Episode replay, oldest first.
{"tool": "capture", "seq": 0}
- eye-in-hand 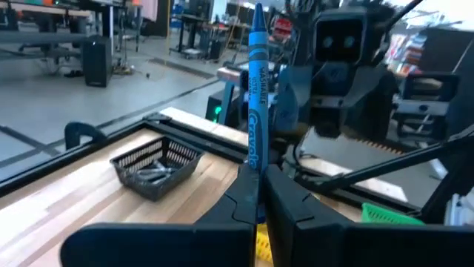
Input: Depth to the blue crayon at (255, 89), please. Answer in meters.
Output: Depth: 0.10 metres.
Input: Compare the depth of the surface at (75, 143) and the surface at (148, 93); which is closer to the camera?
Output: Looks like the surface at (75, 143).
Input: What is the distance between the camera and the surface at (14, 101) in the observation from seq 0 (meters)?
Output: 2.44 metres.
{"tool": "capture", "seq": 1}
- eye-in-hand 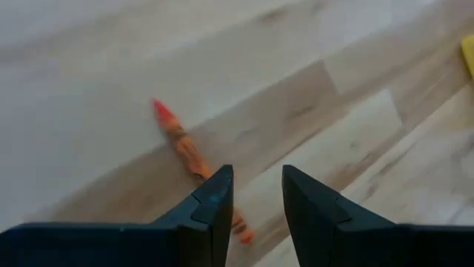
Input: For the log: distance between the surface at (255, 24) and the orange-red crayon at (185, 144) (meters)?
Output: It's about 0.09 metres.
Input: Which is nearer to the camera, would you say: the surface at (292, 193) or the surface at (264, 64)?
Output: The surface at (292, 193).
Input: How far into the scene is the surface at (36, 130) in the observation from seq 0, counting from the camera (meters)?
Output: I'd estimate 2.06 metres.
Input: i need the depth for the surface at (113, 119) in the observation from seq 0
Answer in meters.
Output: Approximately 2.52 metres.
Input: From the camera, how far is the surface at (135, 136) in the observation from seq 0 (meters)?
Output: Looks like 0.63 metres.
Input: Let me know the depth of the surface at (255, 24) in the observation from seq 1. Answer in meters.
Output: It's about 0.15 metres away.
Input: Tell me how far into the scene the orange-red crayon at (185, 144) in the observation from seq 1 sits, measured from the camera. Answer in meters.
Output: It's about 0.13 metres away.
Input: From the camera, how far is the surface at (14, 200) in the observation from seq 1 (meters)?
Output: It's roughly 0.10 metres from the lens.
